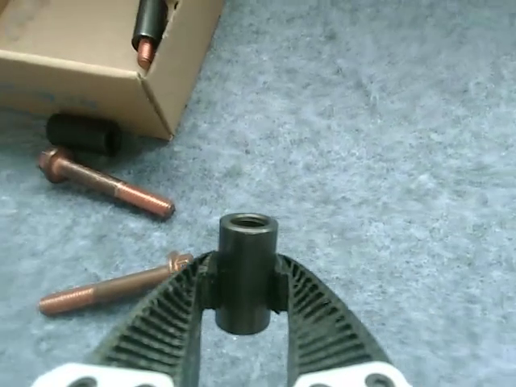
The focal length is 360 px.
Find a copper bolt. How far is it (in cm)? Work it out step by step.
Position in the image: (56, 163)
Opposite edges: (39, 156), (166, 218)
Apparent size = √((166 - 39)² + (218 - 156)²) = 141 px
True size ≈ 7.3 cm
Depth = focal length · true size / apparent size = 360 · 7.3 / 141 = 18.6 cm
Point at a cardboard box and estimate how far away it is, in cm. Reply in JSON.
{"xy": [83, 72], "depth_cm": 16.3}
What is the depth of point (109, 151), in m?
0.195
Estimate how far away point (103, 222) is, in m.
0.188
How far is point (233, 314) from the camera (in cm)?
11.4
